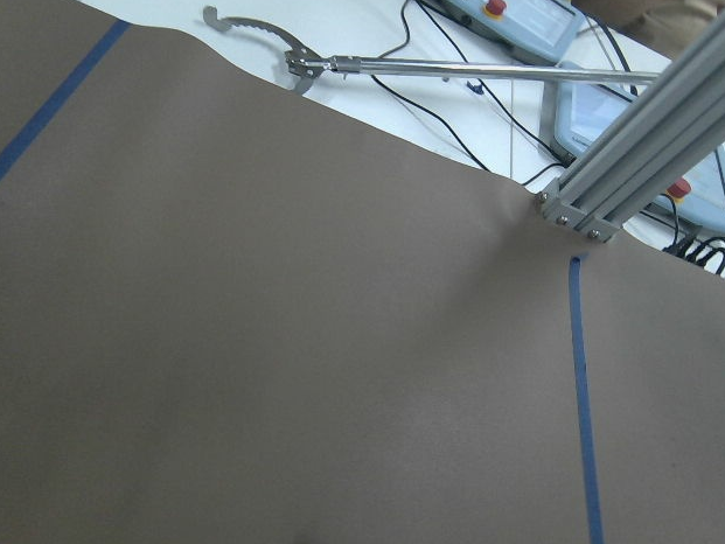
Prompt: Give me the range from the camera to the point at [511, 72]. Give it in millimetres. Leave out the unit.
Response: 715

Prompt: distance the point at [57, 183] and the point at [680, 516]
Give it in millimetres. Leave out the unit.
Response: 451

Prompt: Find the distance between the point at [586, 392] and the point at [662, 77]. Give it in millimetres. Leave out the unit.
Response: 225

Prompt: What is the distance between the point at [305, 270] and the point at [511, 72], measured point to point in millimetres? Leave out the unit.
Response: 501

